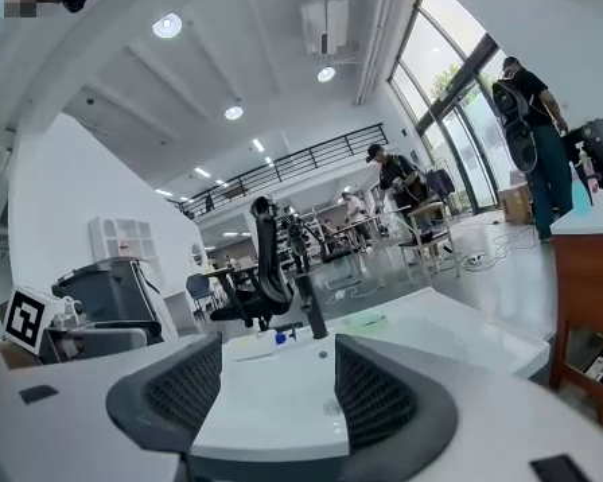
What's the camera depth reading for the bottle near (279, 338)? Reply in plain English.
In camera coordinates, the bottle near (279, 338) has a depth of 53 centimeters.
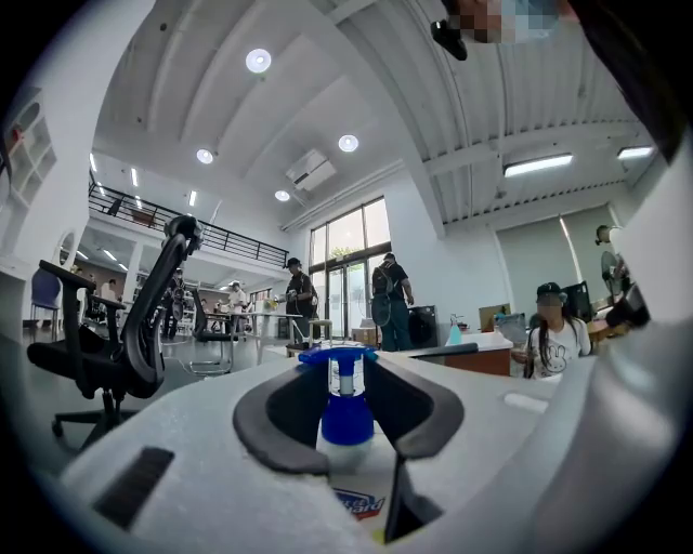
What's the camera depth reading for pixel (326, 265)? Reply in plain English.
In camera coordinates, pixel (326, 265) has a depth of 580 centimeters.
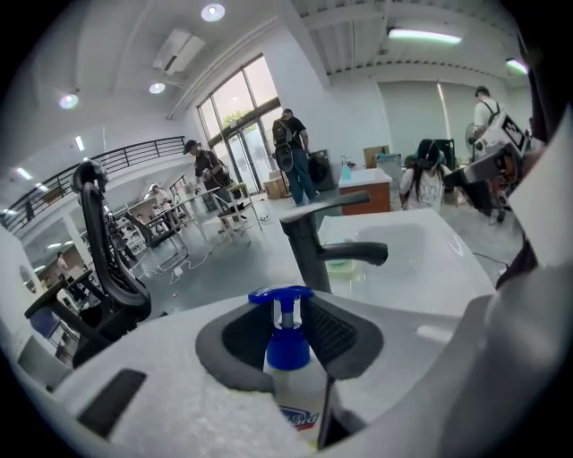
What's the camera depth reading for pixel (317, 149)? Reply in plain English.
In camera coordinates, pixel (317, 149) has a depth of 323 centimeters.
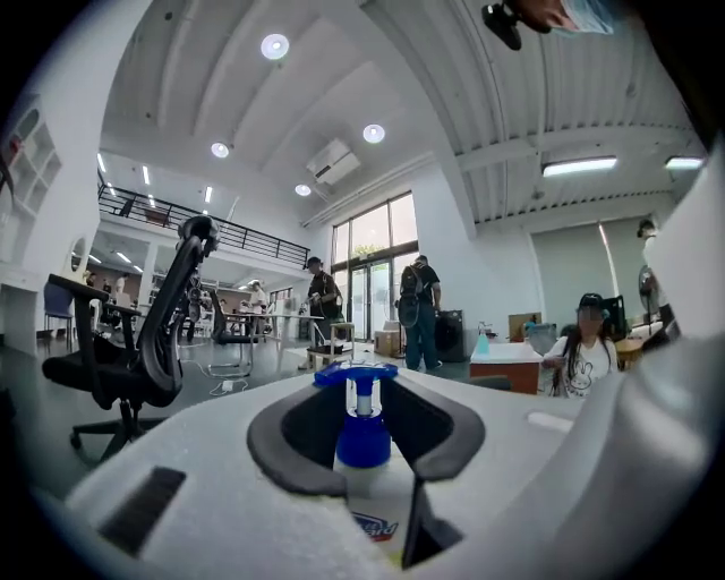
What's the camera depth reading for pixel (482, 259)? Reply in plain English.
In camera coordinates, pixel (482, 259) has a depth of 312 centimeters.
